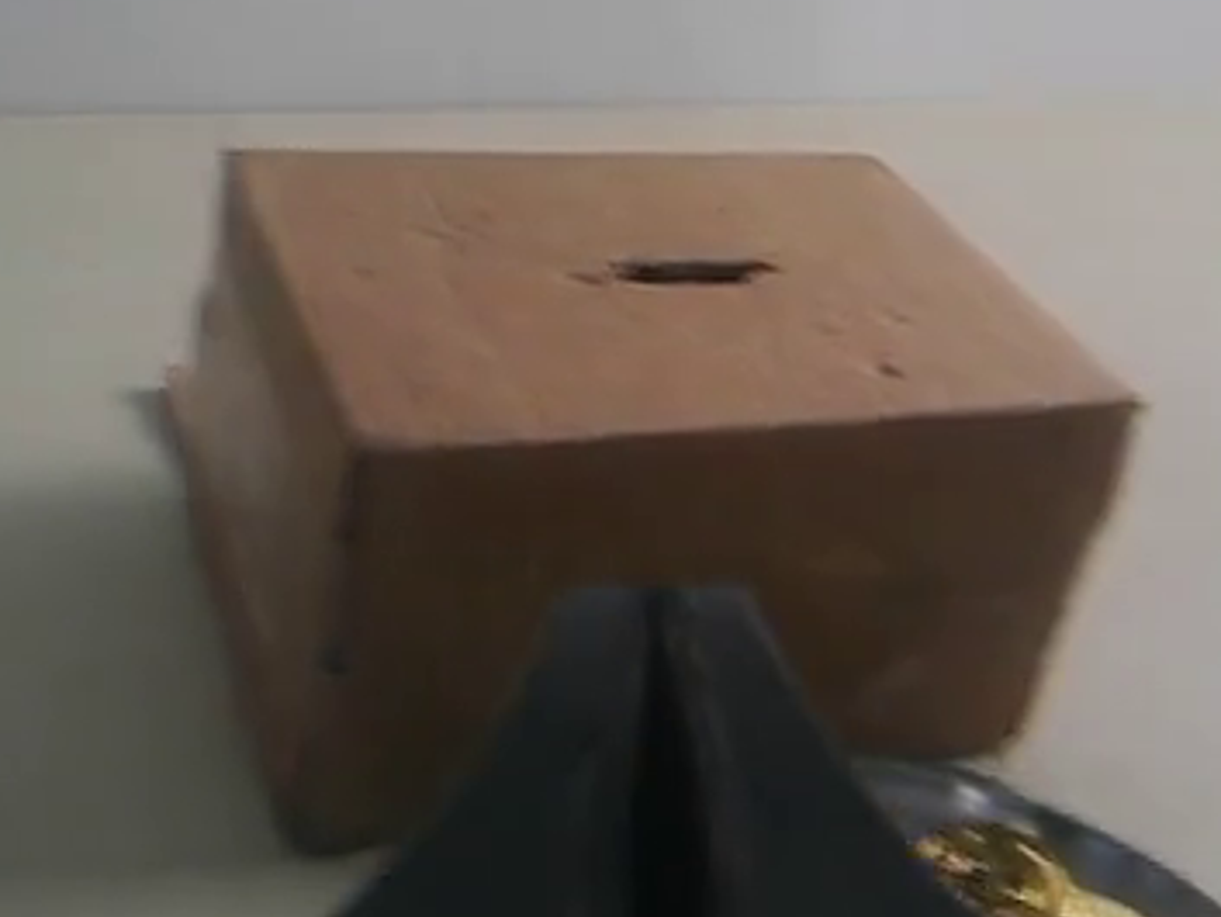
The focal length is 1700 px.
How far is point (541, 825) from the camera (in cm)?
8.4
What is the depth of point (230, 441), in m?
0.415
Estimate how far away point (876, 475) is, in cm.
38.0
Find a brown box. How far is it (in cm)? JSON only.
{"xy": [492, 382], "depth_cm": 35.4}
